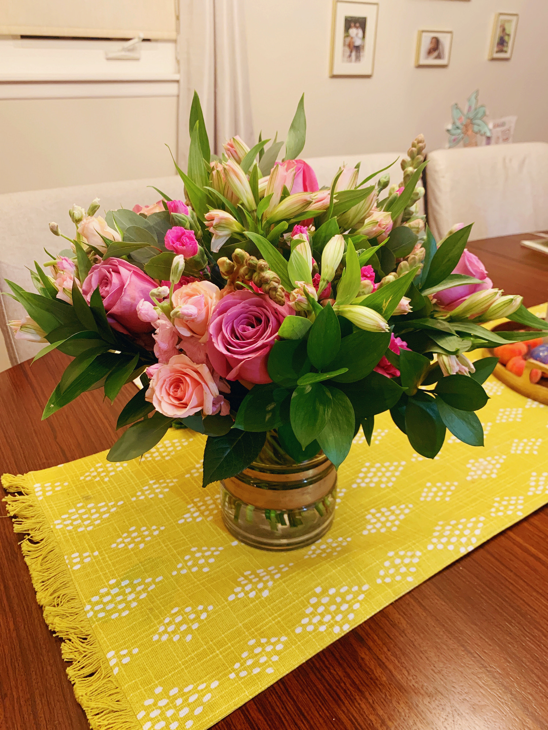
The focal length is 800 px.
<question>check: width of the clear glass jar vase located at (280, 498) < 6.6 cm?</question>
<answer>No.</answer>
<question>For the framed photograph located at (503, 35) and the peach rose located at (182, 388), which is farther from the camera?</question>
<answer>The framed photograph, it's more distant.</answer>
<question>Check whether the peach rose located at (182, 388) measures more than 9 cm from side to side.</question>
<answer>No.</answer>
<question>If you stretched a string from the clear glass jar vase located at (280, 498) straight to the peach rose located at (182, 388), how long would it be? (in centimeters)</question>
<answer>It's about 21.1 cm.</answer>
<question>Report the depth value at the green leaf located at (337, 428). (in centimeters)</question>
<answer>The green leaf located at (337, 428) sits about 67.2 cm away.</answer>
